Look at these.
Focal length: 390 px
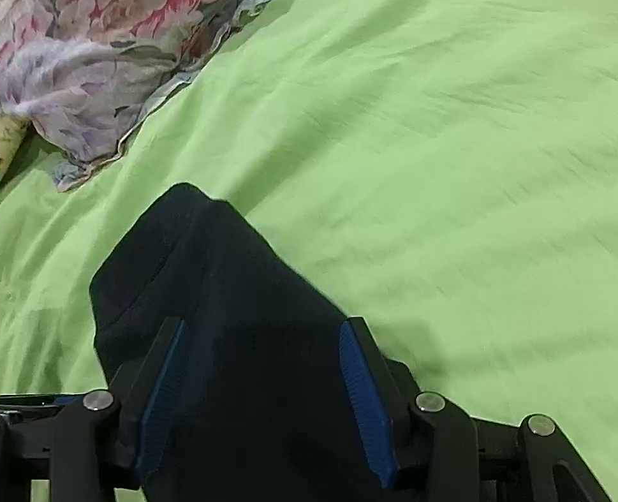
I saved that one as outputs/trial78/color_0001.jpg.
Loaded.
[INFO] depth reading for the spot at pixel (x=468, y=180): 167 millimeters
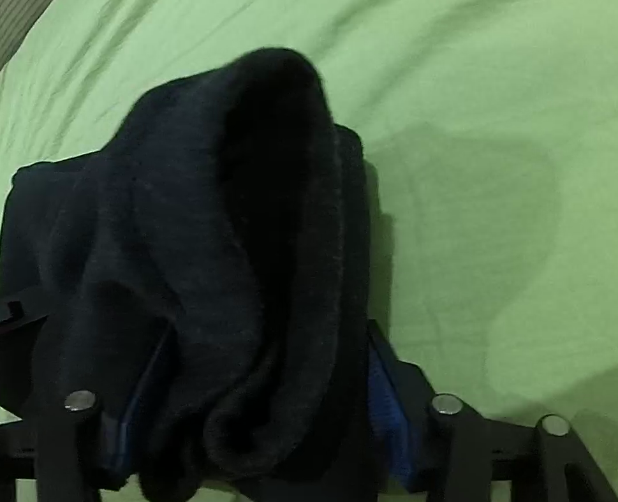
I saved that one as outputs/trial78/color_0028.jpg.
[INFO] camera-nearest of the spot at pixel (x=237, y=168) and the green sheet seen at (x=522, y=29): the spot at pixel (x=237, y=168)
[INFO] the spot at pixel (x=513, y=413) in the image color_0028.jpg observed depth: 100 millimeters
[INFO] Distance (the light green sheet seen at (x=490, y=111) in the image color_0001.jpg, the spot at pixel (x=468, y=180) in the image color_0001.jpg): 37 millimeters
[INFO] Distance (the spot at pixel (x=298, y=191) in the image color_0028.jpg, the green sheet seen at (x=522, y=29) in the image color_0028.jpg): 110 millimeters
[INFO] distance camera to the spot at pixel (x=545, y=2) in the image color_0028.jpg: 109 millimeters
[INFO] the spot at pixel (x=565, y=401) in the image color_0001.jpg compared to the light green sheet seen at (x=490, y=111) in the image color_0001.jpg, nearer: the spot at pixel (x=565, y=401) in the image color_0001.jpg
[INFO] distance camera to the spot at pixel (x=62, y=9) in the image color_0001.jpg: 239 millimeters
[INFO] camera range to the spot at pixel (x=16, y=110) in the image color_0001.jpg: 274 millimeters
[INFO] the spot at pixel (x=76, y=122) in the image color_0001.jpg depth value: 282 millimeters
